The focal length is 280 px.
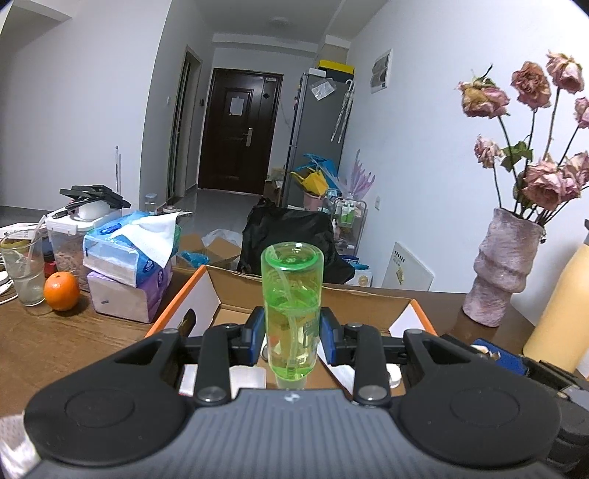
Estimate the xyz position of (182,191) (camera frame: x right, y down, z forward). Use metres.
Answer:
(-1.603, -0.791, 3.703)

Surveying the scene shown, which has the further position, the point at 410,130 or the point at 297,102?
the point at 297,102

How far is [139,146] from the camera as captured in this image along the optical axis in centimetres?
215.3

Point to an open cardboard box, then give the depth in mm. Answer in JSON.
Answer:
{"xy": [362, 303], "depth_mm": 404}

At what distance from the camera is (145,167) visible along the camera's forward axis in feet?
7.735

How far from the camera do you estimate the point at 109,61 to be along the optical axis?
175.6 cm

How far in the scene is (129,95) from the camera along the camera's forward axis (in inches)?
76.66

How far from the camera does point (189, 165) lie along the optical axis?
392.0 centimetres

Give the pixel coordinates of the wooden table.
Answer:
(55, 343)

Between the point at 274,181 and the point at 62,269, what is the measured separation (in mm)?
4001

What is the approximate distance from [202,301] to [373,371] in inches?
12.97

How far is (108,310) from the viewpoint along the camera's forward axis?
328 mm

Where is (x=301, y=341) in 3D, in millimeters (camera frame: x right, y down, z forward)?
(4, 49, 134)

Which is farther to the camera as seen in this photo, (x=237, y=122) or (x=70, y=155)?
(x=237, y=122)

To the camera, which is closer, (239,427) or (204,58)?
(239,427)

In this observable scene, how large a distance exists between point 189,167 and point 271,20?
99.93 inches

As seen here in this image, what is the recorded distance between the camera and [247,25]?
3.052 metres

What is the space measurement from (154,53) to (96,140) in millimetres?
998

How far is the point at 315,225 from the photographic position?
4.953ft
